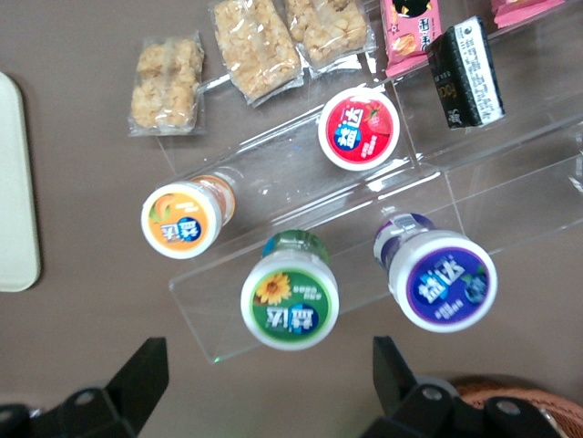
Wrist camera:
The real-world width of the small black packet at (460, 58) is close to 5 cm.
